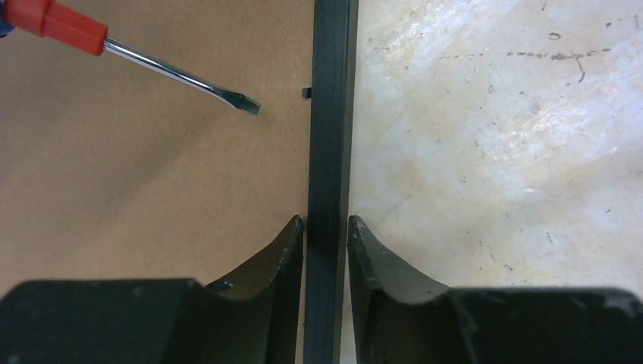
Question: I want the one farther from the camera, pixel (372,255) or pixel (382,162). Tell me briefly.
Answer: Pixel (382,162).

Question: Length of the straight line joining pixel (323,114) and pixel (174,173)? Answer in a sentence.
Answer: I get 3.6 inches.

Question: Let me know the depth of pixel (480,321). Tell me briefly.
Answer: Close to 1.3 inches.

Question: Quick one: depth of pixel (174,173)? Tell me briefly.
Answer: Roughly 7.0 inches.

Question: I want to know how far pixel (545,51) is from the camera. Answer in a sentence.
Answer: That's 4.8 inches.

